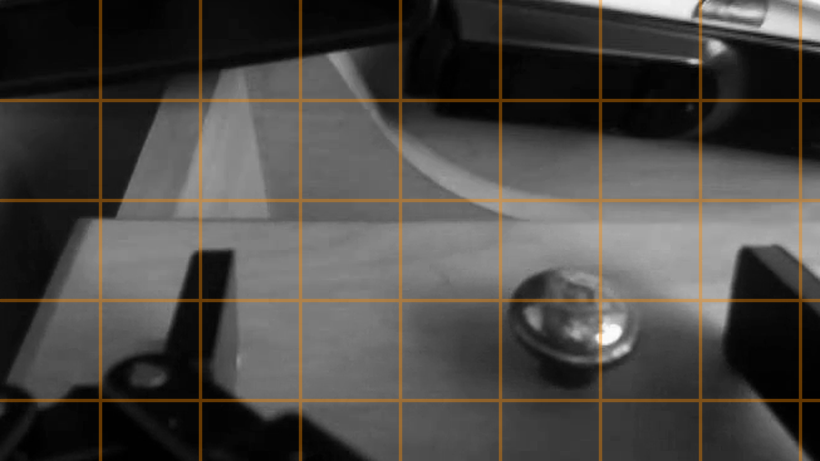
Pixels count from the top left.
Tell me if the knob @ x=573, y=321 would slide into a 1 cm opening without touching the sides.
No.
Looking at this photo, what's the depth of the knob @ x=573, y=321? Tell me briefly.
Maybe 15.9 cm.
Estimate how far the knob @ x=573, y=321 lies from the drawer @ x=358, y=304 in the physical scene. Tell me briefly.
Roughly 4.2 cm.
